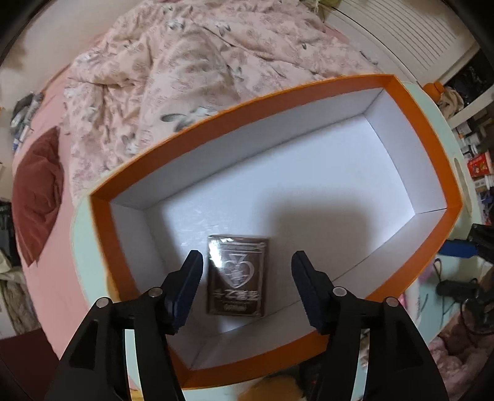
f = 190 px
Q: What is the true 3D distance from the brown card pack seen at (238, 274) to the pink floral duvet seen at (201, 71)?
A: It's about 13.6 in.
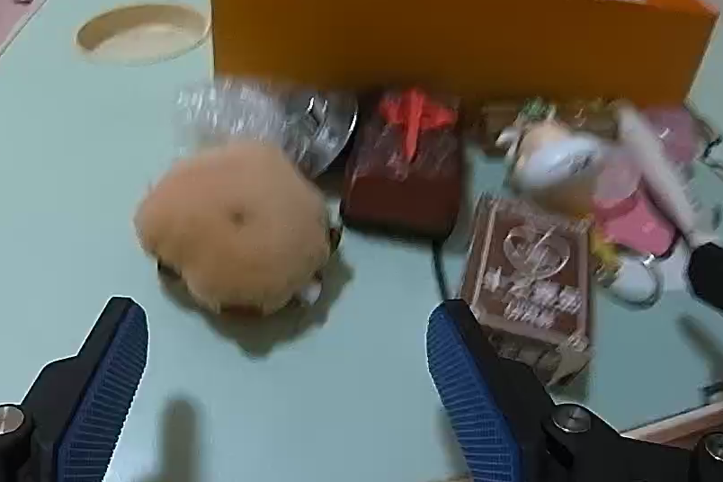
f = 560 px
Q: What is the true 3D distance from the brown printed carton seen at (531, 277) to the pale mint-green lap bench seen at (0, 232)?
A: It's about 6.9 in.
